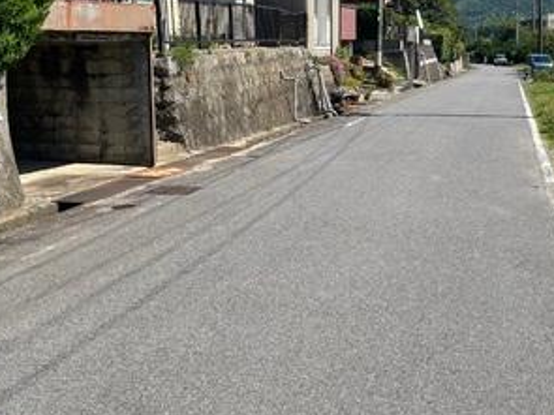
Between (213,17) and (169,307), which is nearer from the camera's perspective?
(169,307)

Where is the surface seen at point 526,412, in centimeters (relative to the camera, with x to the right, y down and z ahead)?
(120, 98, 442)

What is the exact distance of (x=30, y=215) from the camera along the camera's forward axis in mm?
10073

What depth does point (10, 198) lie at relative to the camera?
10015 millimetres

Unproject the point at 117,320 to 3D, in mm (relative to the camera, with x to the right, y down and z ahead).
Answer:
(-1045, 733, 6153)

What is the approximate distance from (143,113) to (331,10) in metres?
20.8

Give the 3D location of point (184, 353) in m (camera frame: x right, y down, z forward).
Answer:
(-0.53, 0.84, 5.40)

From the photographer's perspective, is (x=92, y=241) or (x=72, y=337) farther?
(x=92, y=241)

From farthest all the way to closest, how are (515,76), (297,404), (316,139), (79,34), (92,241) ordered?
(515,76) > (316,139) > (79,34) > (92,241) > (297,404)

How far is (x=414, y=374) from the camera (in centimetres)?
496

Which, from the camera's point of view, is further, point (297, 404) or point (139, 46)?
point (139, 46)

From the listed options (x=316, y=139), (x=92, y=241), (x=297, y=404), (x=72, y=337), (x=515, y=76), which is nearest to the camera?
(x=297, y=404)

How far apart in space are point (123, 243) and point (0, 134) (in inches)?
91.2

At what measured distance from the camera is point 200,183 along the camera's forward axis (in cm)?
1292

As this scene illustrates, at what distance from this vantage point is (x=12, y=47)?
376 inches

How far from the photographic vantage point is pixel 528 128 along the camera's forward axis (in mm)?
21410

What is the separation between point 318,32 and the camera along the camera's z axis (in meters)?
32.8

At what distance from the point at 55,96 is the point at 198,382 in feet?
37.2

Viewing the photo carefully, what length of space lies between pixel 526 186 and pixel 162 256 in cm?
595

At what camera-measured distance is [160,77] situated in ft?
51.8

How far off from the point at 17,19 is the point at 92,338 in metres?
4.83

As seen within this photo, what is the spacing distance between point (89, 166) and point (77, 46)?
2.04 meters

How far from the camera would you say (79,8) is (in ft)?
38.9
